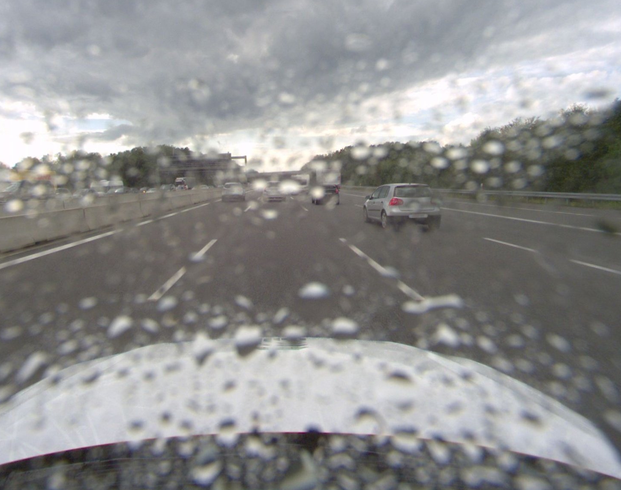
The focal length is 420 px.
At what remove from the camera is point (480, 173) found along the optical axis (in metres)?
53.1

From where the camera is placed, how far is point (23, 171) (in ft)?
133

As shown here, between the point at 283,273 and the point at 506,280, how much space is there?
11.1ft

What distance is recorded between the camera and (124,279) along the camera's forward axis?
6594mm

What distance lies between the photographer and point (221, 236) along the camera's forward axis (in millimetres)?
11728

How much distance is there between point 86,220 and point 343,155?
43017mm

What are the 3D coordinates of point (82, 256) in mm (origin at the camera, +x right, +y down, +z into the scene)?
(-4957, 253, 8651)

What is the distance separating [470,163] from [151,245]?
50.2 metres

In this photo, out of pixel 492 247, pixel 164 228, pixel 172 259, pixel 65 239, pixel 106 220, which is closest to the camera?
pixel 172 259

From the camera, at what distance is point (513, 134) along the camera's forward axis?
169 feet

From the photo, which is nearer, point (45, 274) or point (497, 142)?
point (45, 274)

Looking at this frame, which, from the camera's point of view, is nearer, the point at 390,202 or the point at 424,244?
the point at 424,244

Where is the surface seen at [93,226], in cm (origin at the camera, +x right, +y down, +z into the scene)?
(-766, -60, 1393)

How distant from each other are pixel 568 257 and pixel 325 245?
16.0 ft

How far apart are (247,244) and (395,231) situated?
437cm

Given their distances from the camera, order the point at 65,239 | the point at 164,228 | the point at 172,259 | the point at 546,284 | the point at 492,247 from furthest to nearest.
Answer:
the point at 164,228 → the point at 65,239 → the point at 492,247 → the point at 172,259 → the point at 546,284

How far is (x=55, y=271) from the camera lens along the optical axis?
7.16 meters

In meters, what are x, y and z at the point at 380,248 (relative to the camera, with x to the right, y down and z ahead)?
(1.51, 0.05, 9.62)

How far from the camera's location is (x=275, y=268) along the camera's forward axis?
7.48 metres

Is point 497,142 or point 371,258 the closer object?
point 371,258

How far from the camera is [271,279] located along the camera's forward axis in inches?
265

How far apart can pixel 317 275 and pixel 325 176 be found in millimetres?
47678

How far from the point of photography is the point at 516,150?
43468 millimetres
